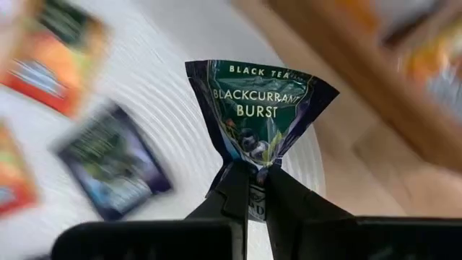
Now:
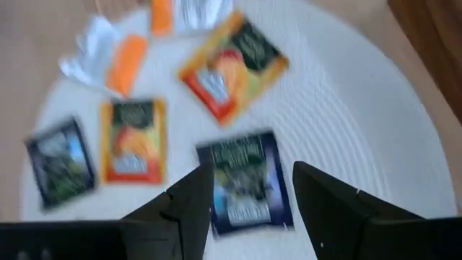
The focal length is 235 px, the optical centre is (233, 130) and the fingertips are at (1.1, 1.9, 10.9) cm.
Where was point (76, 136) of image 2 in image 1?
out of view
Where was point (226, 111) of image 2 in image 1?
[66, 101]
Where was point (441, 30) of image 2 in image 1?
out of view
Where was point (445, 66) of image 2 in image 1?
out of view
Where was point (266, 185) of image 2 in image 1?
[135, 161]
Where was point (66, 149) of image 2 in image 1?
out of view
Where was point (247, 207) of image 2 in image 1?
[123, 188]
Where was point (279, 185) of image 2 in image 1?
[148, 156]
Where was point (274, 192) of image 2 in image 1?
[146, 164]
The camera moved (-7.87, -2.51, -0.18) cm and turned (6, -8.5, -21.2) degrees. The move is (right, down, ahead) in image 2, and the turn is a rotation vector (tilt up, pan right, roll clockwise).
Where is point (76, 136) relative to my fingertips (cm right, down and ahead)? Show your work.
In image 1: out of view, so can't triangulate
Depth ~ 22.7 cm
Right of the camera = (x - centre x) * depth / focal length = (76 - 233) * 22.7 / 235 = -15.2 cm
Down from the camera = (y - centre y) * depth / focal length = (136 - 130) * 22.7 / 235 = 0.6 cm
Offset = (right, down, depth) - fingertips = (-15.2, 0.6, 22.7) - (1.1, 1.9, 10.9) = (-16.3, -1.3, 11.8) cm
Between the fingers? no
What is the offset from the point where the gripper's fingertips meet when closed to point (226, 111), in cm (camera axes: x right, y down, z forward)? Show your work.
In image 1: (66, 101)
Lens distortion: small
Corrected for the turn = (66, 101) rotated by (-6, 8.5, 21.2) degrees = (130, 80)
Shift in x = 130 - 226 = -96 px
Pixels from centre = 130 - 233 = -103 px
Depth = (focal length * move right - pixels from centre * move ahead) / shift = (235 * (-7.87) - (-103) * (-0.18)) / (-96) = (-1849.45 - 18.54) / (-96) = -1867.99 / (-96) = 19.5 cm
Right of the camera = (x - centre x) * depth / focal length = (226 - 233) * 19.5 / 235 = -0.6 cm
Down from the camera = (y - centre y) * depth / focal length = (111 - 130) * 19.5 / 235 = -1.6 cm
Offset = (right, down, depth) - fingertips = (-0.6, -1.6, 19.5) - (1.1, 1.9, 10.9) = (-1.7, -3.5, 8.6) cm
Between the fingers? no
